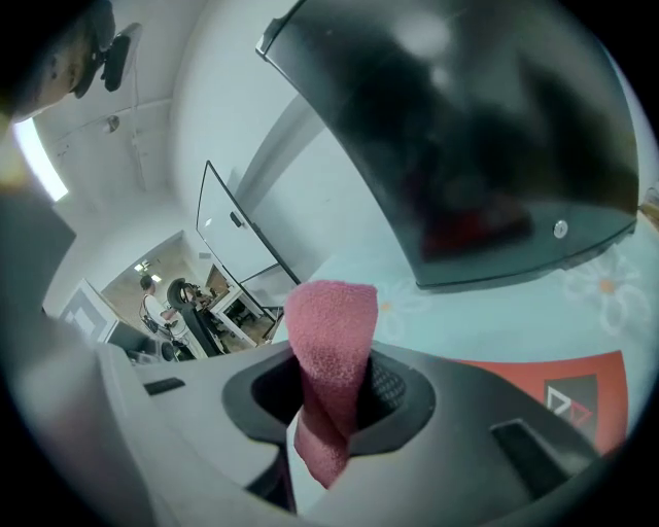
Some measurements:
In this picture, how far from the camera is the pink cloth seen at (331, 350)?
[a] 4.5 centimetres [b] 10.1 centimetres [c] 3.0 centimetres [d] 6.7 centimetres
[d] 6.7 centimetres
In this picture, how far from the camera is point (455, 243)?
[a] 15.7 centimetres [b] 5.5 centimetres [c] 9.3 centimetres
[a] 15.7 centimetres
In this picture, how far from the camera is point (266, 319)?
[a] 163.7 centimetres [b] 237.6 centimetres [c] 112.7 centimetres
[b] 237.6 centimetres
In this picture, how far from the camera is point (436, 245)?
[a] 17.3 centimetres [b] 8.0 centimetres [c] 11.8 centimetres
[a] 17.3 centimetres
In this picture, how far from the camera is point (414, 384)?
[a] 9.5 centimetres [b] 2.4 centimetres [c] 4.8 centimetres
[c] 4.8 centimetres
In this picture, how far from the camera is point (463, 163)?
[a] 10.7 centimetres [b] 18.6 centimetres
[a] 10.7 centimetres
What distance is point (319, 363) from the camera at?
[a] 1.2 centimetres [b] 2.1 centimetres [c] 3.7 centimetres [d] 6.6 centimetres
[d] 6.6 centimetres
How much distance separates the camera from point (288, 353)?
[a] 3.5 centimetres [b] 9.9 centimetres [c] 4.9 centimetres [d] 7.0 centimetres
[d] 7.0 centimetres
